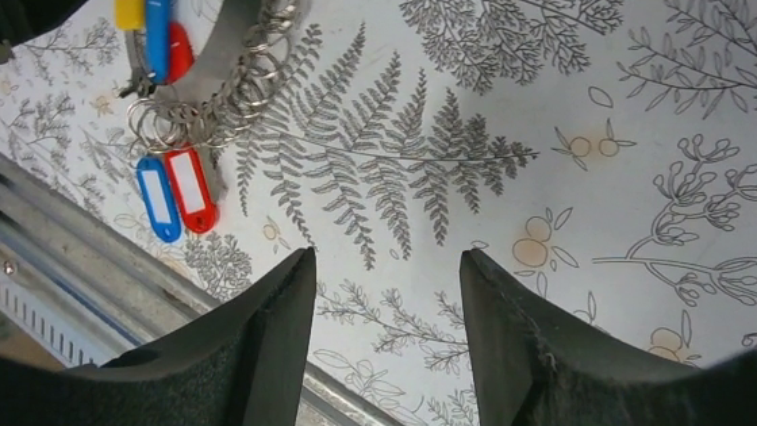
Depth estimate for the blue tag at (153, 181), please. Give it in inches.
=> 10.6 in
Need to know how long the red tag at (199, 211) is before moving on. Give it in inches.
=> 1.7 in
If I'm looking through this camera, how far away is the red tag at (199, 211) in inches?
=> 10.4 in
